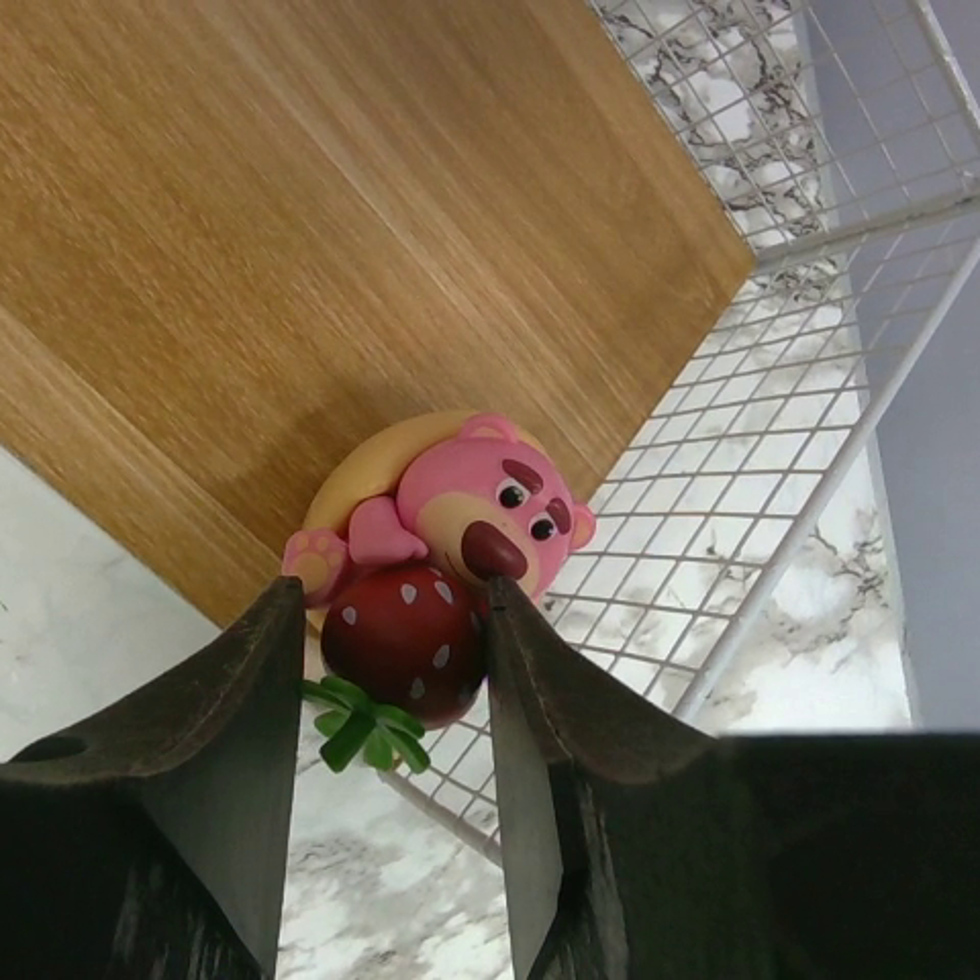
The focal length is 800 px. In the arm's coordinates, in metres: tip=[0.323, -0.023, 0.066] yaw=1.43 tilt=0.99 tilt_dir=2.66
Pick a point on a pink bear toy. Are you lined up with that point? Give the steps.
Pink bear toy: pixel (466, 511)
Spot straight below the gripper: (397, 600)
Offset right in the picture ≈ 0.011 m
Offset up in the picture ≈ 0.017 m
Picture right, in the arm's axes = (cos(yaw), sin(yaw)) = (cos(1.43), sin(1.43)) = (0.140, 0.990)
Picture up, in the arm's axes = (-sin(yaw), cos(yaw)) = (-0.990, 0.140)
Move = offset right × picture right + offset up × picture up = 0.011 × (0.140, 0.990) + 0.017 × (-0.990, 0.140) = (-0.015, 0.013) m
Target = tip + move = (0.323, -0.023) + (-0.015, 0.013) = (0.308, -0.010) m
Length of the move = √((-0.015)² + 0.013²) = 0.01985 m
Lined up (within 0.02 m)? 0.01985 < 0.02, so yes
